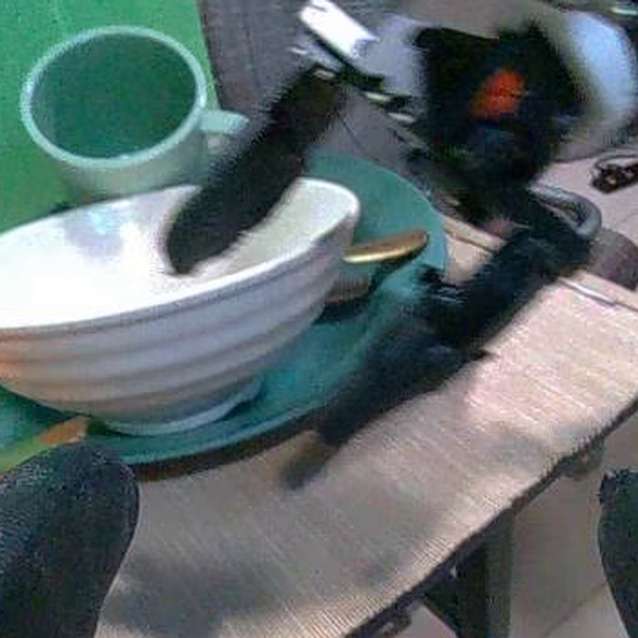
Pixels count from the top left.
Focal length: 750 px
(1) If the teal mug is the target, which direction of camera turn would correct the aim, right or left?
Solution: Left.
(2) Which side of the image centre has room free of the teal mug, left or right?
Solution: Right.
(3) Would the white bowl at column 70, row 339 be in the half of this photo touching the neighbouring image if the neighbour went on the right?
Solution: No.
